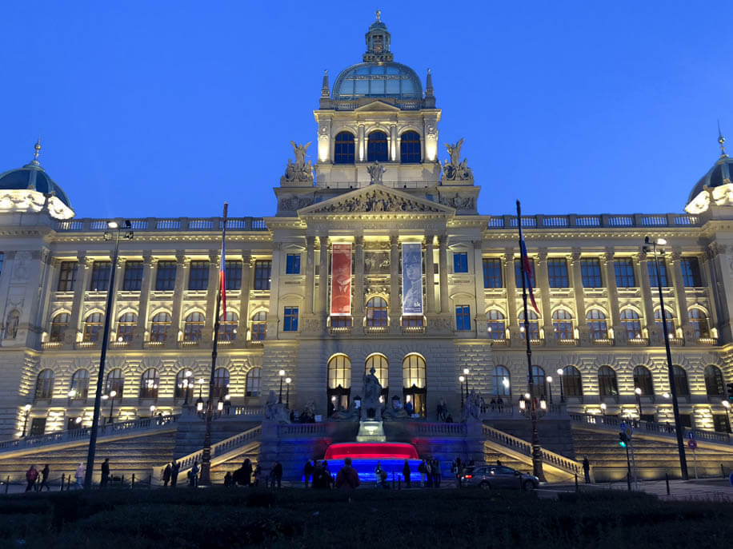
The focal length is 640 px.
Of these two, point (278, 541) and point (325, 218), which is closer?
point (278, 541)

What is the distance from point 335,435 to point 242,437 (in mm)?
6012

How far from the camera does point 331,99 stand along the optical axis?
7156cm

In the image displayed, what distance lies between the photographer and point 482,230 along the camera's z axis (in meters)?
64.0

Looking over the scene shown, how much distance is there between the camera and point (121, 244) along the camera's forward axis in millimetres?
65938

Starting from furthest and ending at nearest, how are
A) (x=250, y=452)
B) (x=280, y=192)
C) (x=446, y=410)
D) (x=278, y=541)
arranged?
(x=280, y=192) → (x=446, y=410) → (x=250, y=452) → (x=278, y=541)

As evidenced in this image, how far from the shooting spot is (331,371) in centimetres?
5700

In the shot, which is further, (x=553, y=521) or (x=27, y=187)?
(x=27, y=187)

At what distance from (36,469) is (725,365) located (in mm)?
58251

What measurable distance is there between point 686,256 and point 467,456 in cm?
3879

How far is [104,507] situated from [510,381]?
4910 cm

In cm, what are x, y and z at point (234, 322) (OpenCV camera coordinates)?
(-1316, 477, 6400)

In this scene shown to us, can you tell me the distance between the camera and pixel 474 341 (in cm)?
5819

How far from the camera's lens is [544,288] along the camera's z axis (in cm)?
6431

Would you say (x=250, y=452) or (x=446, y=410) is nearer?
(x=250, y=452)

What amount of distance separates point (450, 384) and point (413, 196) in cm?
1775

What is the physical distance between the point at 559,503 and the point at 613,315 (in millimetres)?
50469

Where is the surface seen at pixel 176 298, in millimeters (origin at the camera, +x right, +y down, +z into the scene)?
(-18990, 2399, 64375)

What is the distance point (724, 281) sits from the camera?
6169cm

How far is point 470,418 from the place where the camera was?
4034 cm

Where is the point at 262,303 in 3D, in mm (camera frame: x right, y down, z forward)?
(-10424, 2876, 64312)

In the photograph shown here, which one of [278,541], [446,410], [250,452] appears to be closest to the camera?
[278,541]

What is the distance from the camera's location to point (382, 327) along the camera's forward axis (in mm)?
57344
